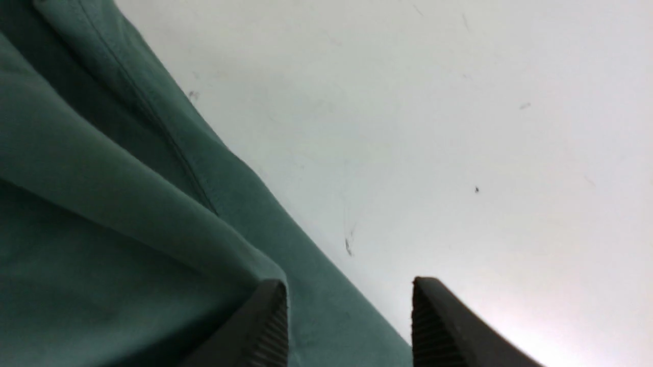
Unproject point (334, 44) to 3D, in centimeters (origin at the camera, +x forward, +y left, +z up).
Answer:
(21.7, 0.1, 6.9)

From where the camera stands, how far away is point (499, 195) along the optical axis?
248 millimetres

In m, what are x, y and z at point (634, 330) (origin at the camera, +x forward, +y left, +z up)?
(0.282, -0.182, -0.085)

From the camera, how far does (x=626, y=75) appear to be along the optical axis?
0.268 m

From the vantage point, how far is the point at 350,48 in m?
0.219

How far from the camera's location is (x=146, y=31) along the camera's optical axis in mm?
195

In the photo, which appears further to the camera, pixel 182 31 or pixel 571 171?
pixel 571 171

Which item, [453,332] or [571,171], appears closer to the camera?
[453,332]

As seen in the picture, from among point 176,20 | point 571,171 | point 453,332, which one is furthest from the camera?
point 571,171

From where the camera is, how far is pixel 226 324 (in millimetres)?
91

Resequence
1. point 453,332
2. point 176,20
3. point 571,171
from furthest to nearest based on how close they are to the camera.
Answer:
point 571,171, point 176,20, point 453,332

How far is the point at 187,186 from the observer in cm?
19.4

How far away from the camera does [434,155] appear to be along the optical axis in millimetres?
235

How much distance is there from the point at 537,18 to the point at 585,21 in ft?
0.106

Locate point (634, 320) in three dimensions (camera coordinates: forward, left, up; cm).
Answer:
(28.2, -18.1, -7.8)

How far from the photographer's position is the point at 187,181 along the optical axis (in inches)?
7.62

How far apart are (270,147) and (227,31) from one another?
5.3cm

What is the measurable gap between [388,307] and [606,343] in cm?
14.5

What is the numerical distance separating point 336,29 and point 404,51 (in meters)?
0.035

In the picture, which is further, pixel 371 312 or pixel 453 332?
pixel 371 312

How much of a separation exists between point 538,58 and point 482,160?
6.5 cm

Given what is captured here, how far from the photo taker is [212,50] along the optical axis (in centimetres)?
20.1
